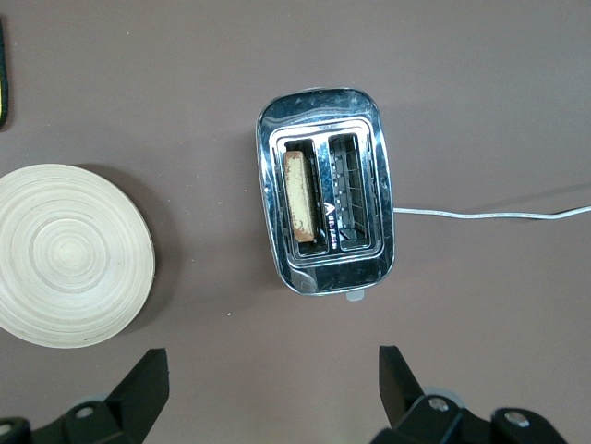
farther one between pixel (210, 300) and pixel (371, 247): pixel (210, 300)
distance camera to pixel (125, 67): 57.0 centimetres
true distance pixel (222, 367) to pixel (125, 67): 53.5 centimetres
